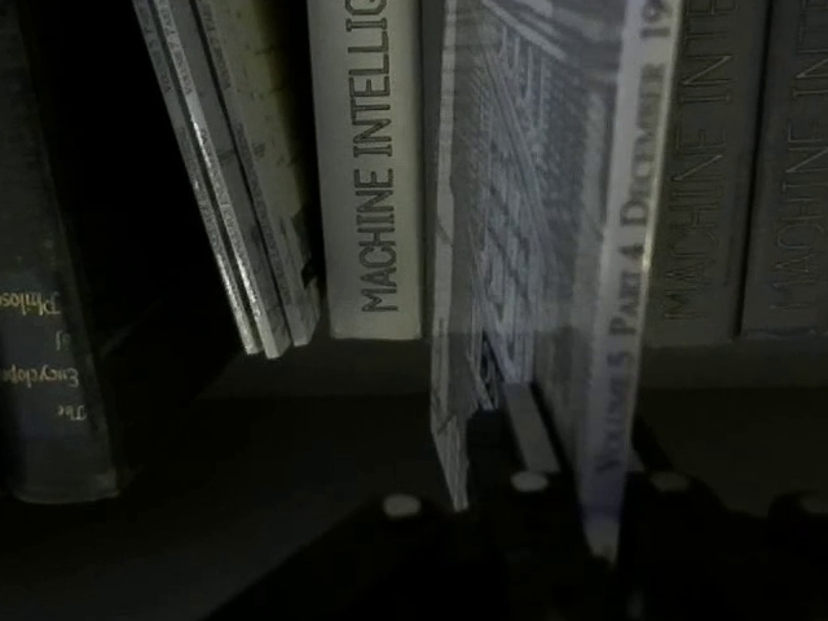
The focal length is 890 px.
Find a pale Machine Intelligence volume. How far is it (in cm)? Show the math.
Pixel: (365, 118)
Edges: (315, 101), (419, 99)
Size in the image = sqrt((419 - 315)^2 + (101 - 99)^2) = 104 px
Real size ≈ 4.1 cm
Distance from the camera = focal length * real size / size in the image = 890 * 4.1 / 104 = 35.1 cm
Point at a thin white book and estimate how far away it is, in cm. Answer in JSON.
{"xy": [602, 157], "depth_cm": 11.1}
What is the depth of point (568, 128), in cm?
12.5
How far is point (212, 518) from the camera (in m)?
0.439
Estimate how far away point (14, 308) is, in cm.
30.2
